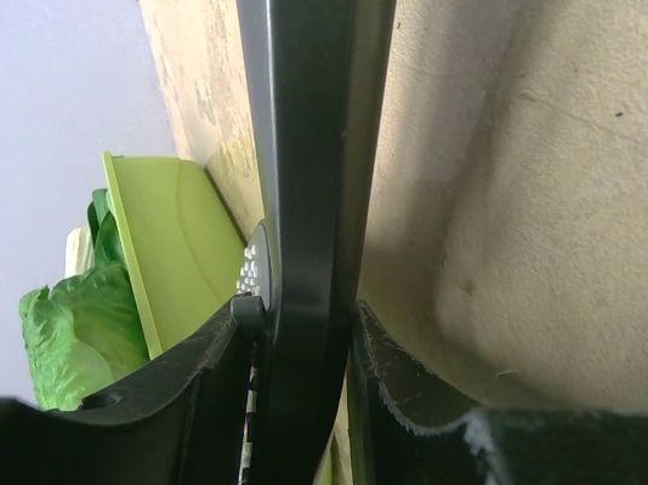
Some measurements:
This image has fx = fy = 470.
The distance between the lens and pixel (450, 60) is 9.9 cm.
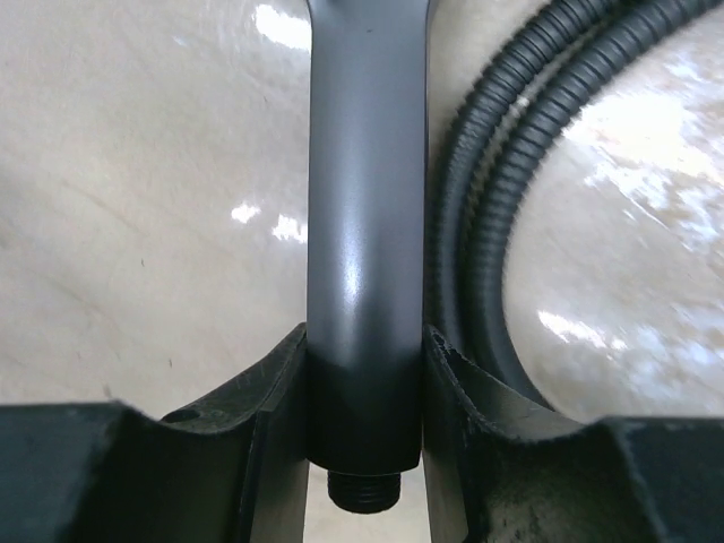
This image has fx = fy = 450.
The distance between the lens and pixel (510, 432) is 6.2 cm.
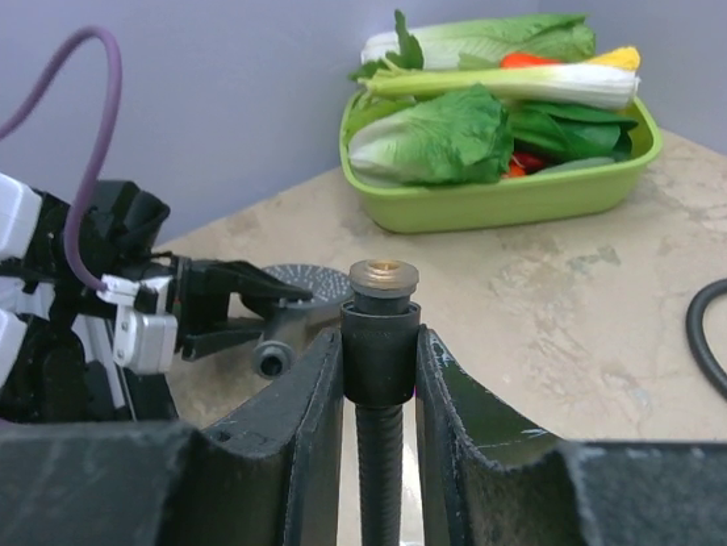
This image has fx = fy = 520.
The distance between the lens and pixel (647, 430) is 39.9 cm.
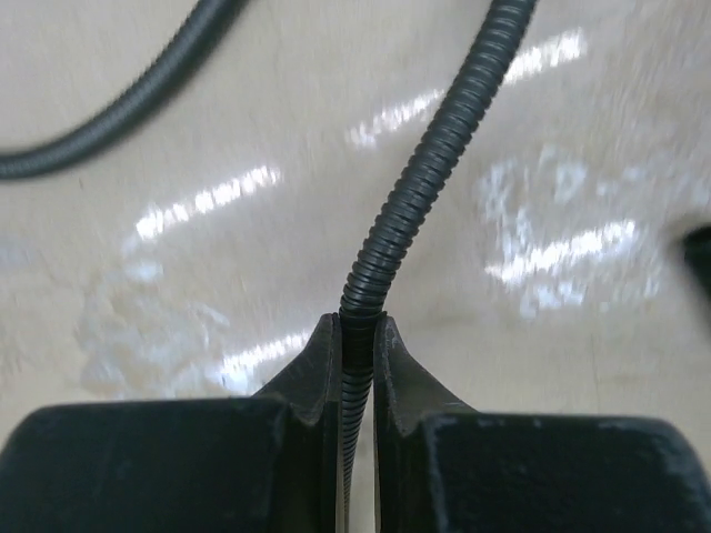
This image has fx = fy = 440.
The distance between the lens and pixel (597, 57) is 17.4 cm.
